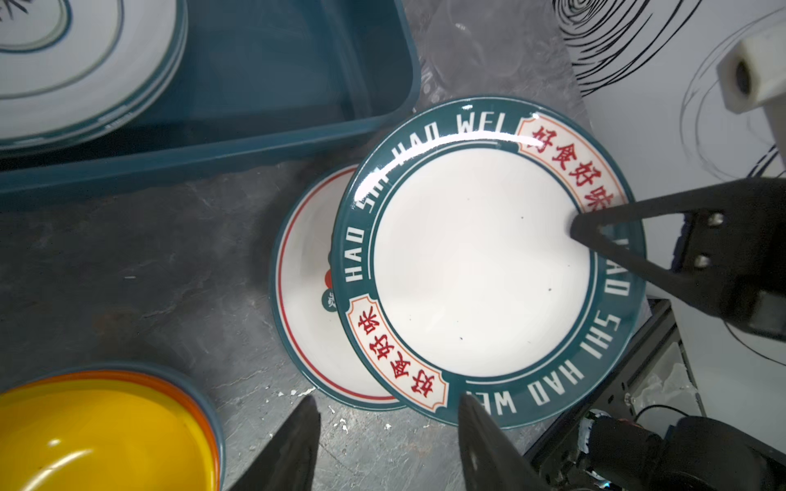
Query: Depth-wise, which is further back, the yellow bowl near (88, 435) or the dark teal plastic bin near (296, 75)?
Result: The dark teal plastic bin sits farther back.
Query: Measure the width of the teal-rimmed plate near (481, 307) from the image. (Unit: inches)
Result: It measures about 6.8in.
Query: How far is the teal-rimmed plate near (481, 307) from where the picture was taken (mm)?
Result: 193mm, roughly.
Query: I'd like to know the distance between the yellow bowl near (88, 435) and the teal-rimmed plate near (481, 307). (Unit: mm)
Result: Somewhere around 222mm.
